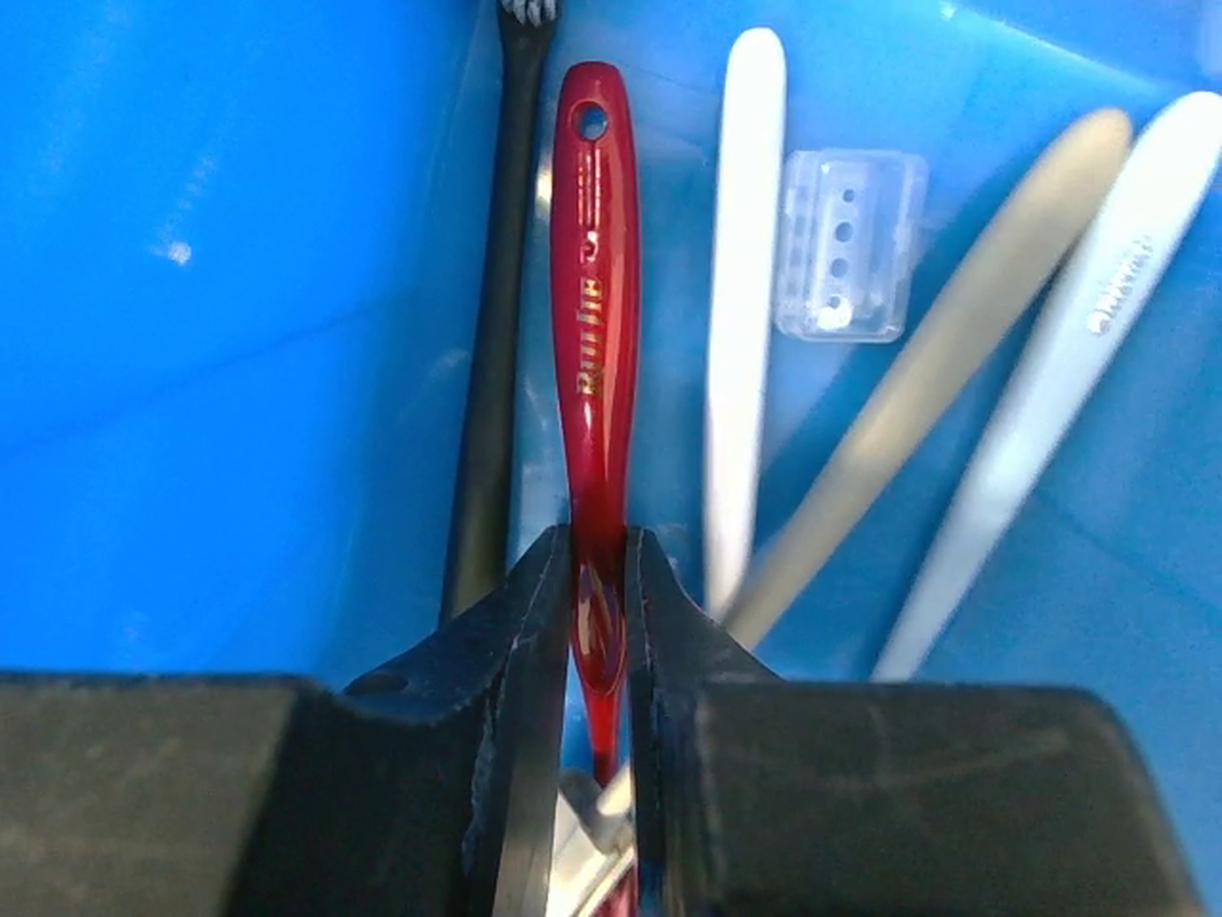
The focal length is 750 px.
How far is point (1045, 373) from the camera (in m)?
0.133
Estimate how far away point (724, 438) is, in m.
0.133
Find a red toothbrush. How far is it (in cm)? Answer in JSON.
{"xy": [596, 220], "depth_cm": 11.6}
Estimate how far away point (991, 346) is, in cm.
13.2
